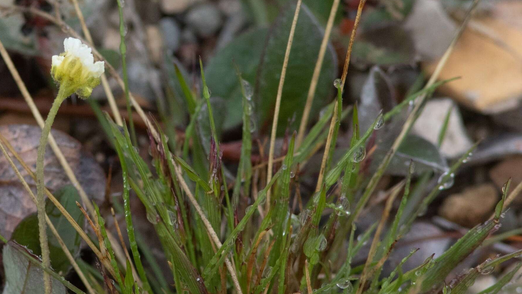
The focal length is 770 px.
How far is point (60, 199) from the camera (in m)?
0.115
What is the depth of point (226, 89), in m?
0.152
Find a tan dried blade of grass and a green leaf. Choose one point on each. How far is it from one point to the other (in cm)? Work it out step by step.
Tan dried blade of grass: pixel (366, 274), depth: about 10.3 cm
Green leaf: pixel (294, 68), depth: about 13.8 cm
Offset in the image plane: about 3.3 cm
Depth offset = 13.8 - 10.3 = 3.5 cm
Straight-line distance = sqrt(offset in the image plane^2 + depth offset^2) = sqrt(3.3^2 + 3.5^2) = 4.8 cm
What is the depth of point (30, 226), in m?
0.114
